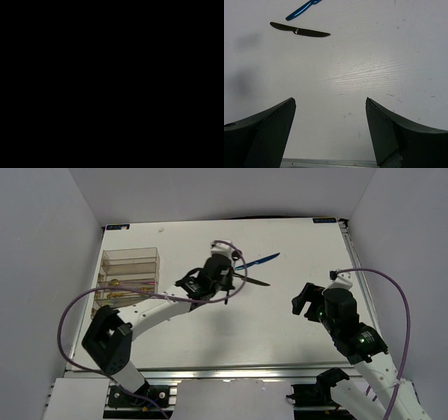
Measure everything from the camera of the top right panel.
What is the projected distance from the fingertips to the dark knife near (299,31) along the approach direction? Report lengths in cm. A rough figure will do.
Approximately 30 cm.
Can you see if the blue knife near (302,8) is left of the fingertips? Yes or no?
yes
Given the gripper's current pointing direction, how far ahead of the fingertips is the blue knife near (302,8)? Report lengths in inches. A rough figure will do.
The blue knife near (302,8): 14 in.
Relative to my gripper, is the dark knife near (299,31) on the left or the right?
I'm going with left.
